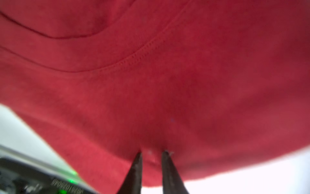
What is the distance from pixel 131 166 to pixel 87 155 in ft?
0.23

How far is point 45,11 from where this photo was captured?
68mm

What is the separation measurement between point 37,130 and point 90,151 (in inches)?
2.12

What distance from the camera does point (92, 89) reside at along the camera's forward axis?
0.09 meters

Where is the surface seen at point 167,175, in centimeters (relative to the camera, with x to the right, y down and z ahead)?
(0.9, 4.7, 6.8)

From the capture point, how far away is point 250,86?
79 mm

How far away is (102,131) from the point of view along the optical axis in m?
0.10

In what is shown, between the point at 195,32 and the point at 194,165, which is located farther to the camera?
the point at 194,165

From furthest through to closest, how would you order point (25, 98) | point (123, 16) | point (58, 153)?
point (58, 153) > point (25, 98) > point (123, 16)

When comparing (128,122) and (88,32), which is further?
(128,122)

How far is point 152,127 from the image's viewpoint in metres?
0.10

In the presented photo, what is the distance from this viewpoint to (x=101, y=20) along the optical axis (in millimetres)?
71

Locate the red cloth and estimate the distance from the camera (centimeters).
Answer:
(150, 84), 8.3 centimeters

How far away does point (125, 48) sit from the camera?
76 millimetres

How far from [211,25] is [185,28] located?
1.6 cm

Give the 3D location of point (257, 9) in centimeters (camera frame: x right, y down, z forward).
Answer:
(5.9, -4.6, 6.1)

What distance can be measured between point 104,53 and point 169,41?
46 millimetres

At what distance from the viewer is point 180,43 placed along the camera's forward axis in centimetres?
7.3
